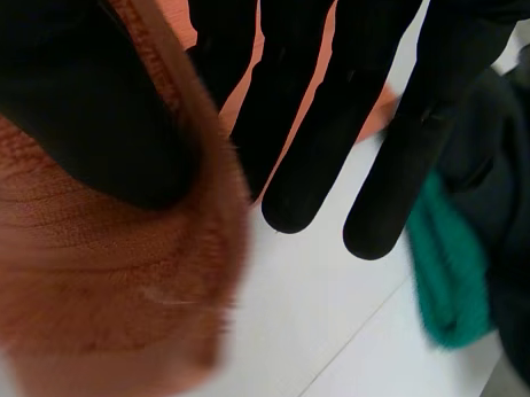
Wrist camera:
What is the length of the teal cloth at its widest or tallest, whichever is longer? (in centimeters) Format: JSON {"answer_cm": 12.1}
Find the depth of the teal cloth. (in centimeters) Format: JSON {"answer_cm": 30.0}
